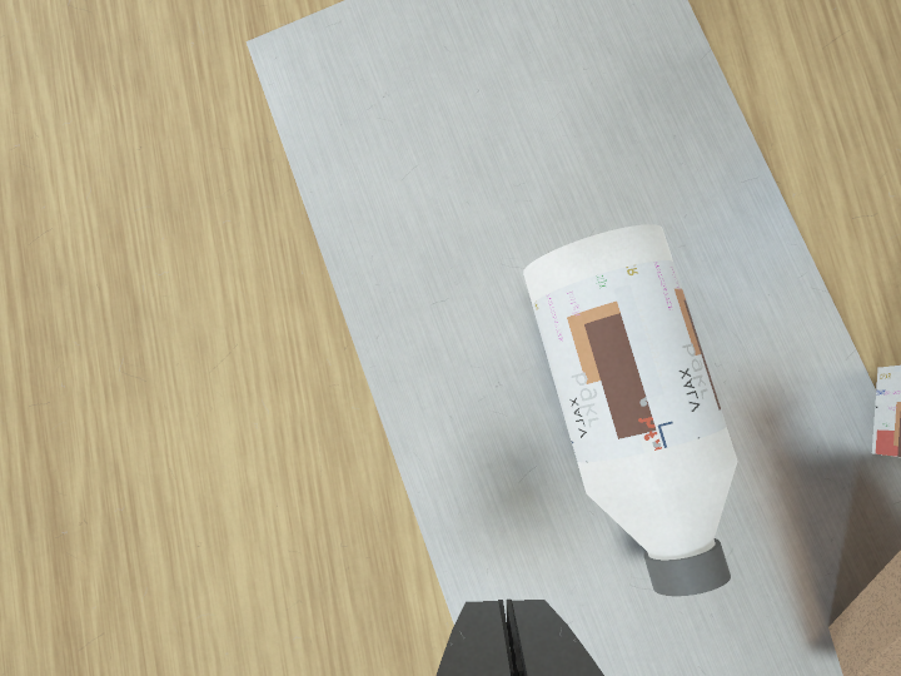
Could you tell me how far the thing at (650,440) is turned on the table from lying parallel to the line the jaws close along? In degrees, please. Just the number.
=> 77
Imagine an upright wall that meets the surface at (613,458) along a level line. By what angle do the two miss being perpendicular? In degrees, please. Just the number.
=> 39
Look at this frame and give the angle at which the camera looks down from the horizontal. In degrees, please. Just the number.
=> 81
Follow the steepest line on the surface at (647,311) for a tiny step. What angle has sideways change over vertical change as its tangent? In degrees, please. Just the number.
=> 75
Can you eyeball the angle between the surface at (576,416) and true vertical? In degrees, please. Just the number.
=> 25
